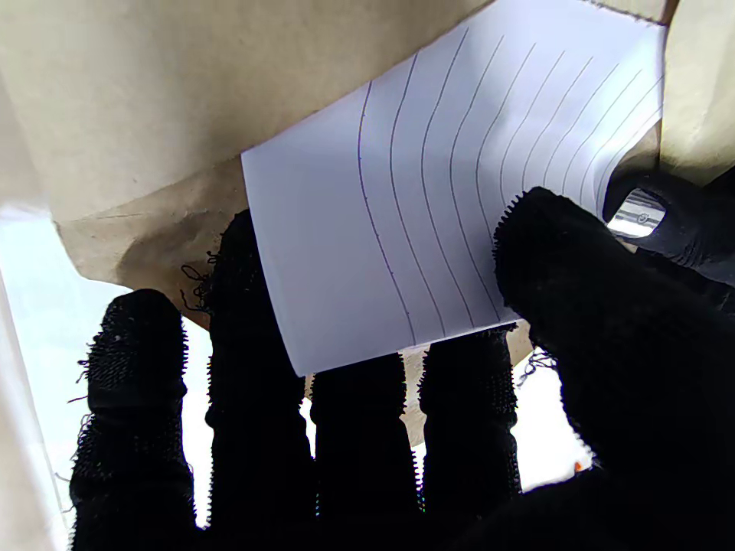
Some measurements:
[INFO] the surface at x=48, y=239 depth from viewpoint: 16.9 in.
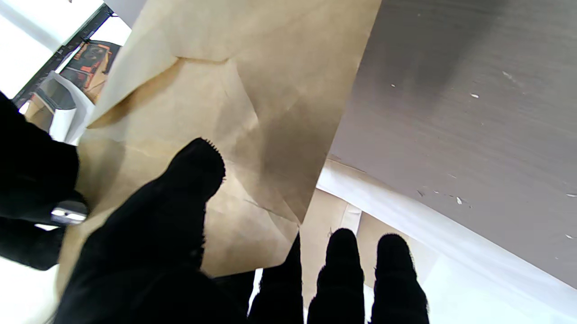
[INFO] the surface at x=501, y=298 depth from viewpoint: 14.2 in.
